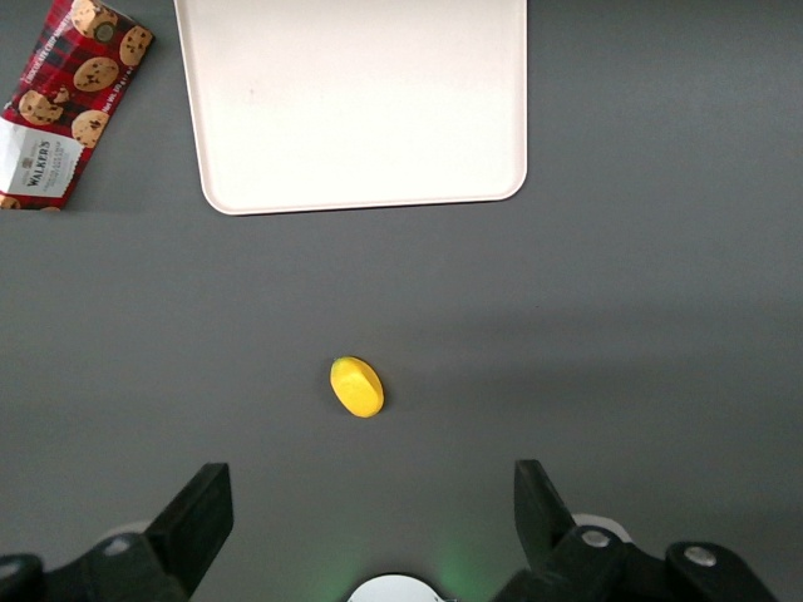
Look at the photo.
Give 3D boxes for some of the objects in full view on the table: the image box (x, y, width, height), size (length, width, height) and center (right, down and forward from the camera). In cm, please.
- yellow oval object: [330, 356, 54, 62]; [8.0, 5.3, 3.4]; [-5.4, 10.4, 61.0] cm

